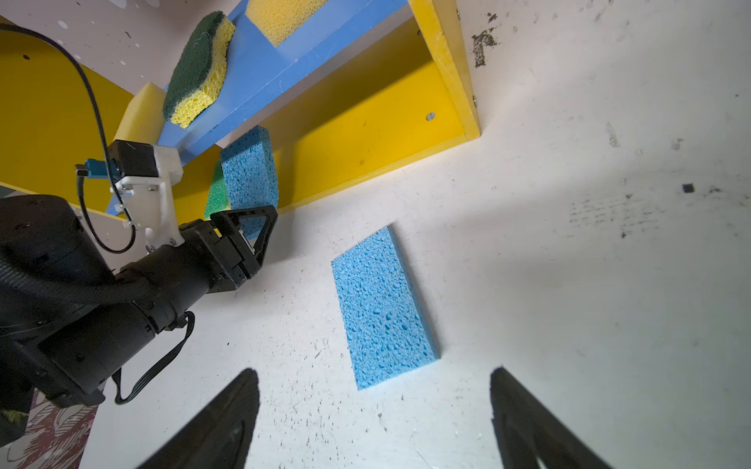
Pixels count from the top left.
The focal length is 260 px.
Turn the picture upside down. Is the blue sponge @ [389, 339] now to the right or left of the green sponge @ [199, 74]?
Left

Should a person facing the camera turn right to look at the green sponge @ [199, 74]?
Yes

